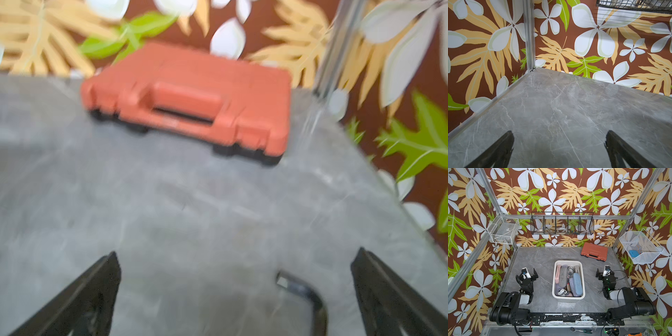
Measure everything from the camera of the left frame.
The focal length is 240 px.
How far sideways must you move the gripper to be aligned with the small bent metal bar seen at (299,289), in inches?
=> right by 2.2 inches
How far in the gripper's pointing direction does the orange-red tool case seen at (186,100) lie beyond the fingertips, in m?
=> approx. 0.227 meters
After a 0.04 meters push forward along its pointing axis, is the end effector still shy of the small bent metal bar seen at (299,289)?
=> yes
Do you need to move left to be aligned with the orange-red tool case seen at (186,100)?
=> yes
